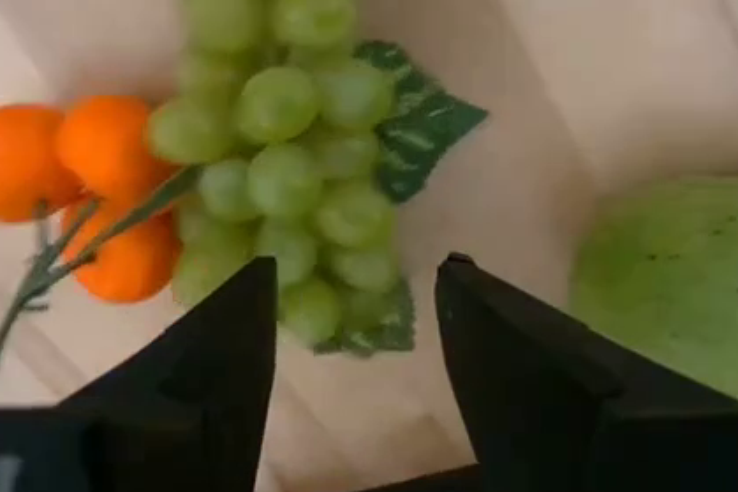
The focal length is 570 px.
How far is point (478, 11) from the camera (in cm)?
16.0
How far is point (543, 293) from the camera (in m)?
0.196
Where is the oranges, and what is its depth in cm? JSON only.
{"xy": [67, 171], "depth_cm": 18.4}
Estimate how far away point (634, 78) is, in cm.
15.8
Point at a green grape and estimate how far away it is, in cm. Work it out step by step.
Position in the image: (277, 134)
Opposite edges: (240, 105), (319, 105)
Size in pixels = 319 - 240 = 79 px
Actual size ≈ 1.9 cm
Distance from the camera = focal length × actual size / size in pixels = 570 × 1.9 / 79 = 13.7 cm
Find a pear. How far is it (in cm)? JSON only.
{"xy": [737, 284], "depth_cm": 13.4}
